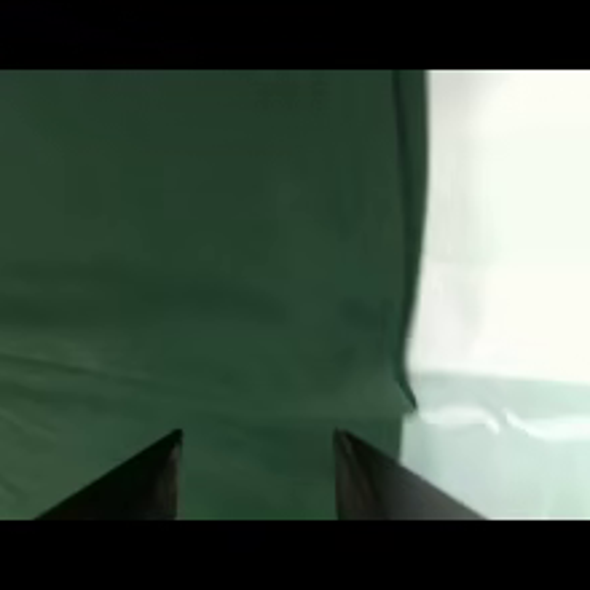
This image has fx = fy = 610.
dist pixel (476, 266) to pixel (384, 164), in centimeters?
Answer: About 5 centimeters.
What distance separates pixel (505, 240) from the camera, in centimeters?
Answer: About 20 centimeters.
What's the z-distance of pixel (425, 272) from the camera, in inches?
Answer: About 8 inches.
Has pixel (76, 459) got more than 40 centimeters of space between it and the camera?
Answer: Nope.
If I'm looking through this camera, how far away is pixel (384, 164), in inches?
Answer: About 8 inches.
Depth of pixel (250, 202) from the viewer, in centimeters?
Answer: About 23 centimeters.
